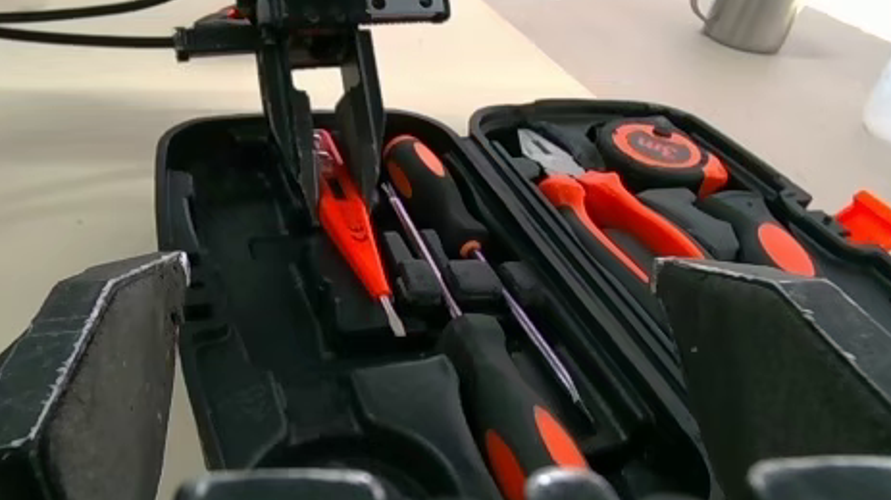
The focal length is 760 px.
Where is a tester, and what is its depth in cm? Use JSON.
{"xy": [353, 231], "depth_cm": 29.3}
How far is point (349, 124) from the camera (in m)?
0.325
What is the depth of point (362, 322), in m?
0.259
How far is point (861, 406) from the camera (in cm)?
6.2
